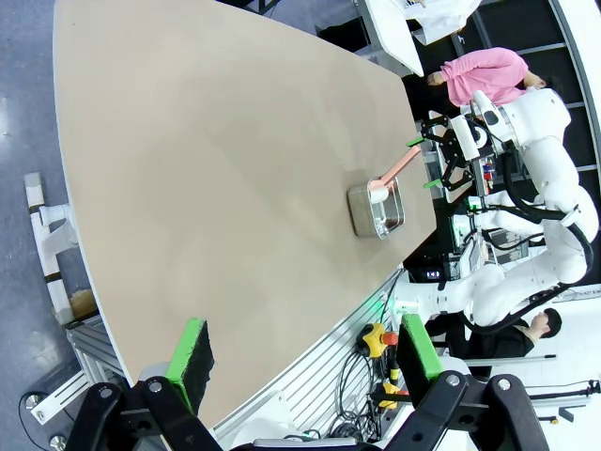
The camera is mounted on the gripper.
Euclidean distance the surface at x=346, y=134 to the surface at x=299, y=173 (mm) = 221
closer: the surface at x=113, y=194 or the surface at x=36, y=291 = surface at x=113, y=194
viewer distance to the surface at x=216, y=101 (mm) = 449
depth at the surface at x=346, y=134 (mm) = 738
greater camera distance (the surface at x=301, y=299, the surface at x=218, y=288) = surface at x=301, y=299
point-to-point distance the surface at x=36, y=291–the surface at x=301, y=299 (mm) = 983
camera depth of the surface at x=299, y=173 (mm) = 582
